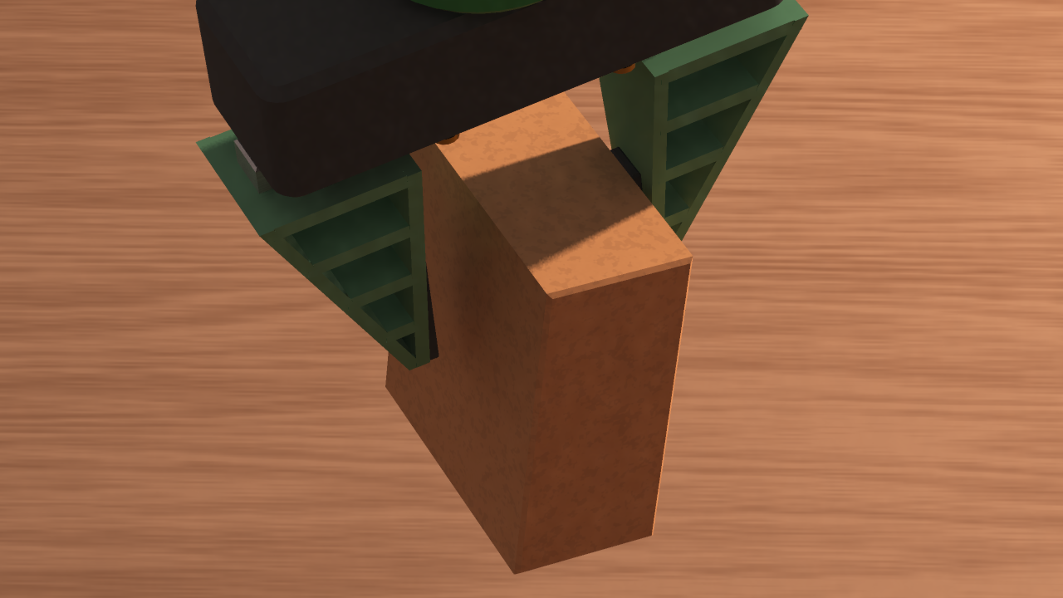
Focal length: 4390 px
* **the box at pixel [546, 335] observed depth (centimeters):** 76.8
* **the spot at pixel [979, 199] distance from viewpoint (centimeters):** 103.6
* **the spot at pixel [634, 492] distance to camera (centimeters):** 80.5
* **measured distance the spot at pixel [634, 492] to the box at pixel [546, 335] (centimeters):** 5.0
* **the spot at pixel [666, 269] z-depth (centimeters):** 77.1
